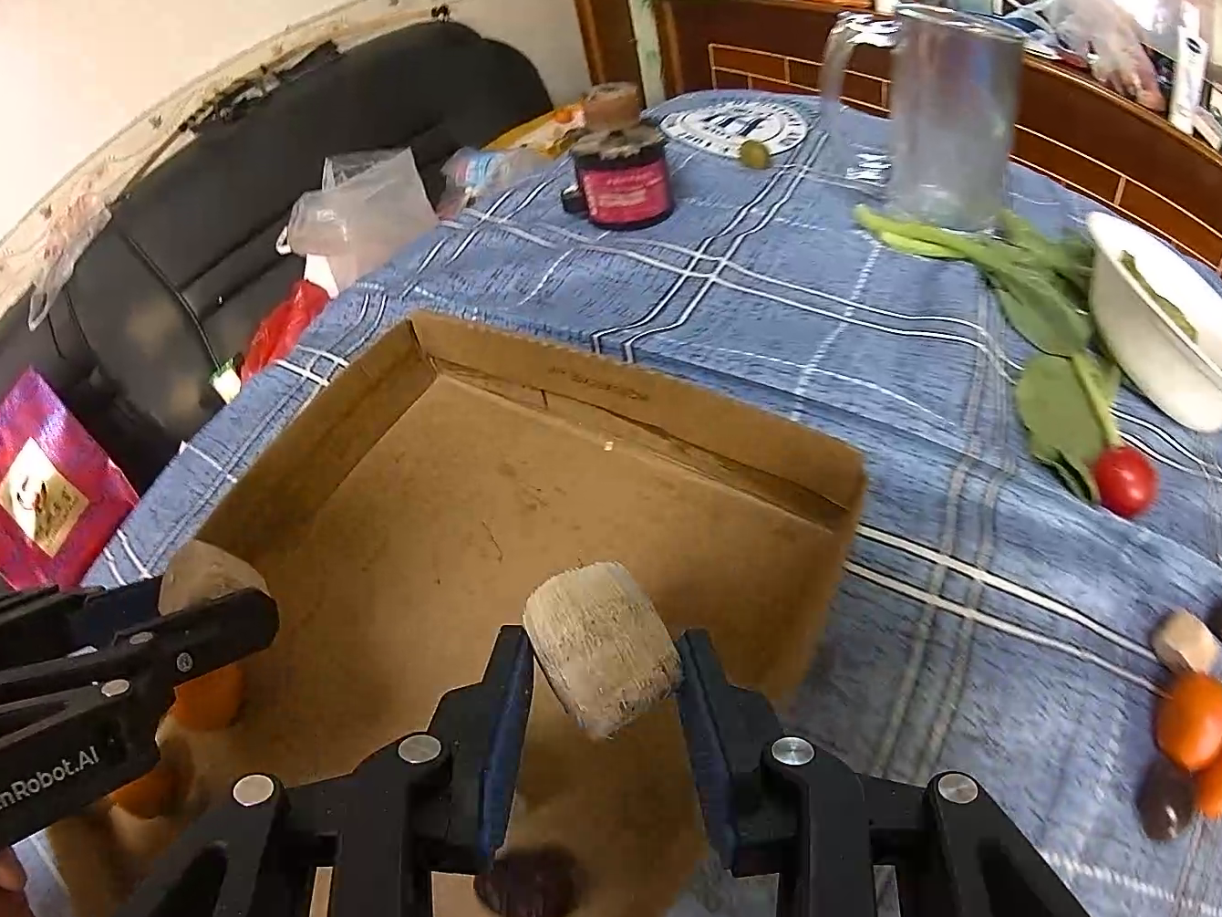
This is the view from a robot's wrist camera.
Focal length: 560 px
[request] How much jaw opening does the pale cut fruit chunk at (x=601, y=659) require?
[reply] Somewhere near 2.6 centimetres.
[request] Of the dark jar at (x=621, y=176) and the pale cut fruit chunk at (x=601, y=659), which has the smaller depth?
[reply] The pale cut fruit chunk sits closer.
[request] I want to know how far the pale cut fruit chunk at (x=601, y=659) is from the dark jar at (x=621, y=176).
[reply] It's about 28.4 centimetres.
